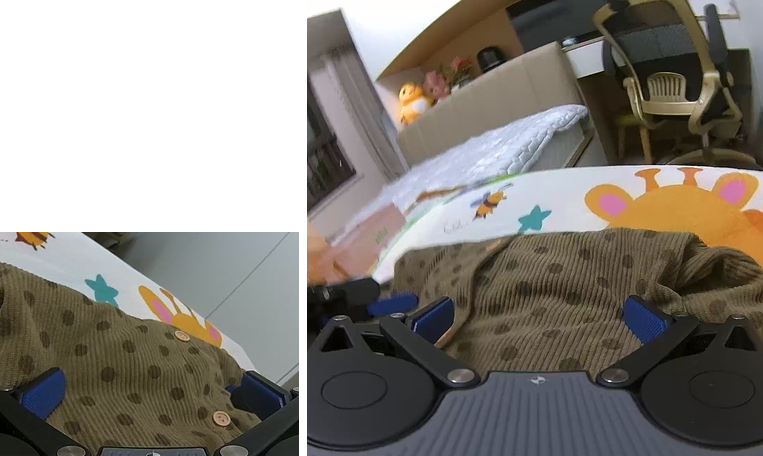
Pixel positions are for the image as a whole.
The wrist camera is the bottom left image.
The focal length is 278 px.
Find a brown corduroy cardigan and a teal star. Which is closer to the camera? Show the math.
Brown corduroy cardigan: pixel (92, 350), depth ≈ 15.7 cm
Teal star: pixel (102, 289), depth ≈ 28.5 cm
Depths: 15.7 < 28.5
Closer: brown corduroy cardigan
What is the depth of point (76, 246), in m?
0.311
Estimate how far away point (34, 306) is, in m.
0.137
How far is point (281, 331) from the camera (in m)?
0.831
